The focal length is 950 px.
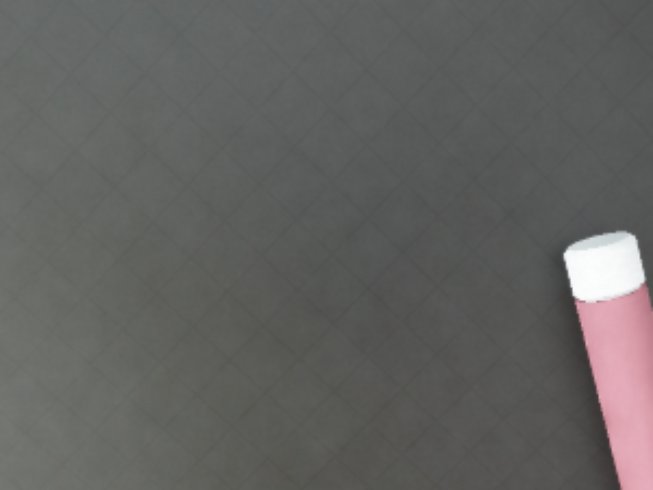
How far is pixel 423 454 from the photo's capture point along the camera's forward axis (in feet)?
0.67

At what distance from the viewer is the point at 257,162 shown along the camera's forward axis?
0.642 ft

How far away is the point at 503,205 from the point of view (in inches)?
7.87

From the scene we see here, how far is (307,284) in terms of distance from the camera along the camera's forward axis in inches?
7.84

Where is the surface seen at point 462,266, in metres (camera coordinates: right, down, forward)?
(0.029, 0.005, 0.201)

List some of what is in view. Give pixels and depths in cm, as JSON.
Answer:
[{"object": "marker", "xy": [643, 434], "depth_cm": 19.3}]

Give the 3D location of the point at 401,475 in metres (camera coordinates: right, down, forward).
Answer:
(0.017, 0.051, 0.205)

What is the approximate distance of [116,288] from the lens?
19.7 centimetres

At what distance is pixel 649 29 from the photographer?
198 millimetres

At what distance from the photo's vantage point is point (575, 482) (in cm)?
20.8

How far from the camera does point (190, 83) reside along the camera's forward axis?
7.60 inches
